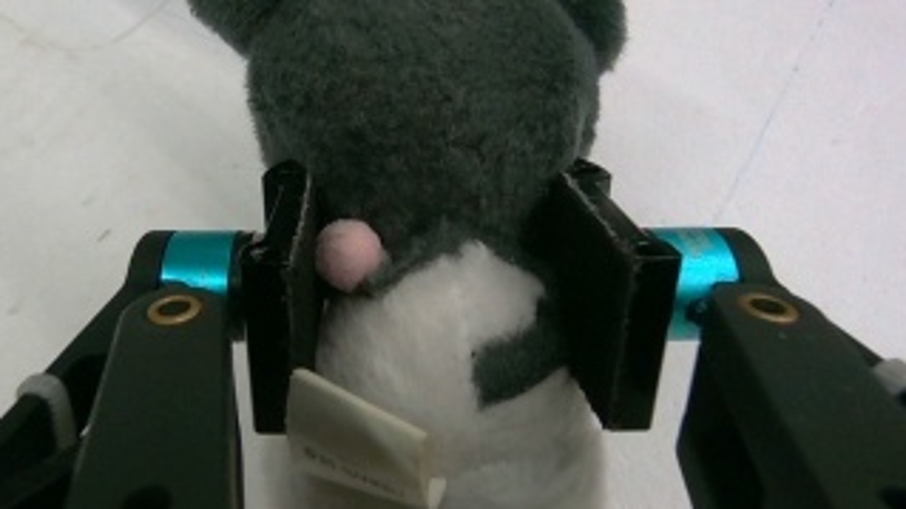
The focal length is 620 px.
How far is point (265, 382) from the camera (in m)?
0.074
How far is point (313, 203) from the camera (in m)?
0.082
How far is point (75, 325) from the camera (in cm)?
17.7
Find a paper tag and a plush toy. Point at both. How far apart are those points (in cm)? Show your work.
Paper tag: pixel (359, 447), depth ≈ 6.9 cm
Plush toy: pixel (430, 49), depth ≈ 7.4 cm
Gap across the image ≈ 4.6 cm
Depth gap = 7.4 − 6.9 = 0.5 cm
Distance = √(gap across the image² + depth gap²) = √(4.6² + 0.5²) = 4.6 cm
